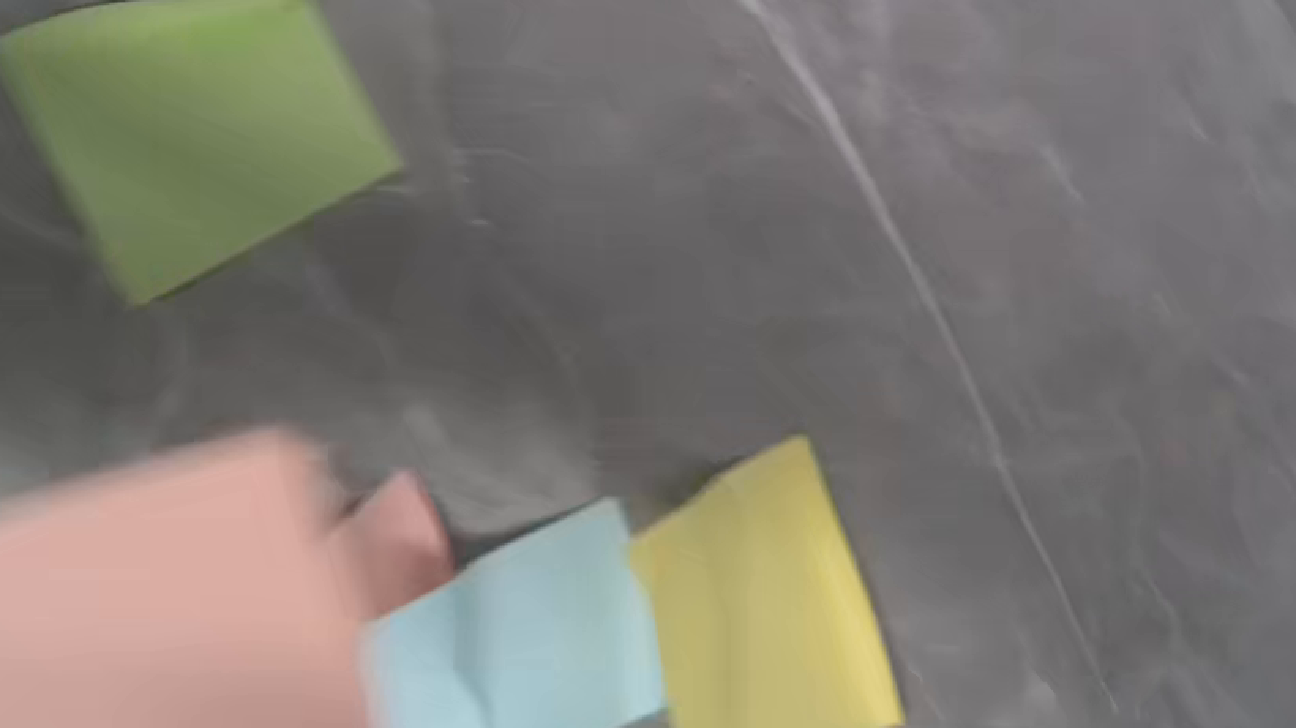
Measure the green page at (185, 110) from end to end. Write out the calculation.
True span ≈ 7.7 cm
Edge pixels: (58, 178), (330, 35)
Span in pixels = √((330 - 58)² + (178 - 35)²) = 307 px
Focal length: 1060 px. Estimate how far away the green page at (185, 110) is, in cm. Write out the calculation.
Depth = focal length · true span / span in pixels = 1060 · 7.7 / 307 = 26.6 cm
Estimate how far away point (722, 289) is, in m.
0.311
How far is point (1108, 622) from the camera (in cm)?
31.8
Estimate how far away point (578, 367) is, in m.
0.293
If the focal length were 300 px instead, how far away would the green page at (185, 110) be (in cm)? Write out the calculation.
Depth = focal length · true span / span in pixels = 300 · 7.7 / 307 = 7.5 cm
